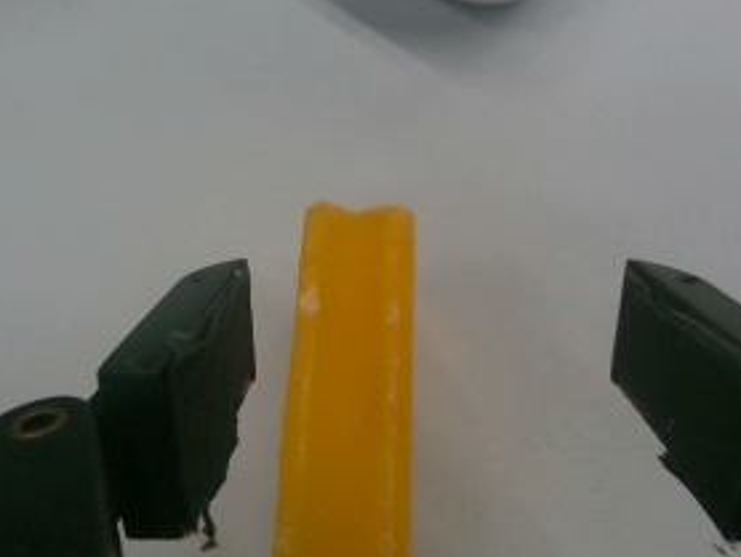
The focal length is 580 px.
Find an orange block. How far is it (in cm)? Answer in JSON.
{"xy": [342, 542], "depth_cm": 11.6}
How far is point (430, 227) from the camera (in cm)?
22.0
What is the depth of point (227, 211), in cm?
22.7
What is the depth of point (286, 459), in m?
0.12
